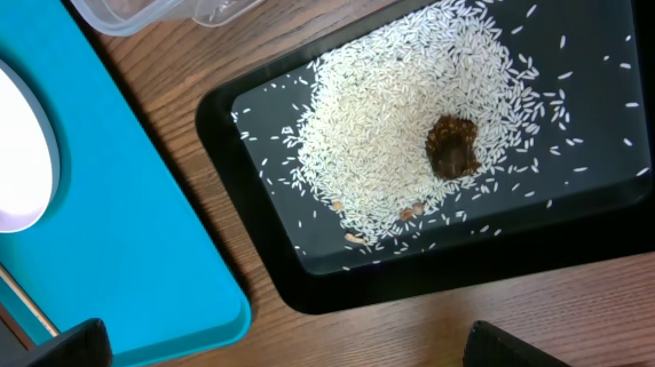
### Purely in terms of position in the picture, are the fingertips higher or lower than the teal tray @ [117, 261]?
Lower

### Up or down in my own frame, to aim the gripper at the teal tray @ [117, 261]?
Down

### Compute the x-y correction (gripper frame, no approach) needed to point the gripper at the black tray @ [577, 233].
Right by 19.9 cm, down by 5.2 cm

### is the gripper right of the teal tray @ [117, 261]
Yes

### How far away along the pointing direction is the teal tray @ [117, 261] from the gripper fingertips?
24.8 cm

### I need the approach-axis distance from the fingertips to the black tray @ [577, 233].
15.1 cm

